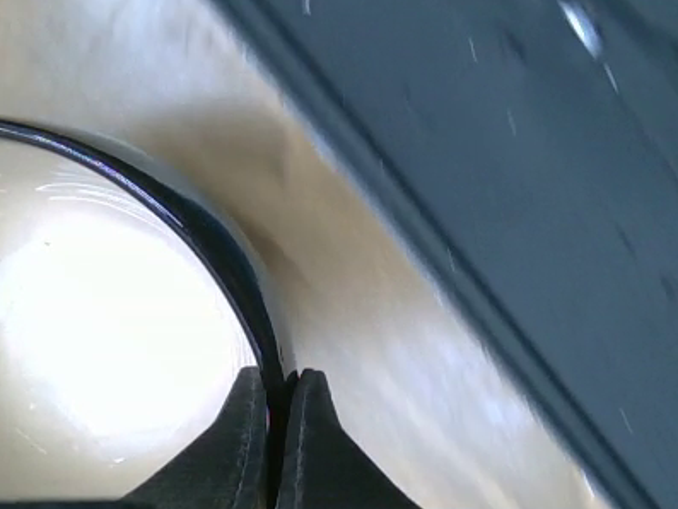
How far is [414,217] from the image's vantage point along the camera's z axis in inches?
7.82

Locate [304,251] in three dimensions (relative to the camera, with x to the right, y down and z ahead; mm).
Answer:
(-11, -1, 204)

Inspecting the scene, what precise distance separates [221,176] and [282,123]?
0.080 feet

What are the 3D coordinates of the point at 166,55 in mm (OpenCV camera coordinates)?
(-50, -57, 194)

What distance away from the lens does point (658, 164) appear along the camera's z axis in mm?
188

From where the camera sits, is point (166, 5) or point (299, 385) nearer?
point (299, 385)

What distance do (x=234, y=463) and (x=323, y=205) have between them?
0.119m

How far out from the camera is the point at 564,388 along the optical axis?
0.680ft

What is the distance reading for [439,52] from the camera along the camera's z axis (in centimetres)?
18.6

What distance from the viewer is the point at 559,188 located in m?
0.192

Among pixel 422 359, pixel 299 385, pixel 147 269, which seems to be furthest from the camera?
pixel 422 359

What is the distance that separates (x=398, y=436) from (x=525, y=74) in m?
0.117

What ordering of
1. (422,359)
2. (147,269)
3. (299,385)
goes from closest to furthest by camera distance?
1. (299,385)
2. (147,269)
3. (422,359)

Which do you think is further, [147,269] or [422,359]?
[422,359]

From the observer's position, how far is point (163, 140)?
20.0 centimetres

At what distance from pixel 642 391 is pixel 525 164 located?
3.15 inches

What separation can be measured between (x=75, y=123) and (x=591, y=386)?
177mm

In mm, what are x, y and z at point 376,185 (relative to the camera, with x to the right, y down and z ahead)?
(11, -20, 197)

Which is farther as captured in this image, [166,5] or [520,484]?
[520,484]

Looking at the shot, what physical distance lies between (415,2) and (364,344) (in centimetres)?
10.0

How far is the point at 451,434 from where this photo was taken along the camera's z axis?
21.5 centimetres

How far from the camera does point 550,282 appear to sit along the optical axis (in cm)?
19.9

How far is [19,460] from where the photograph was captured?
16.0 cm
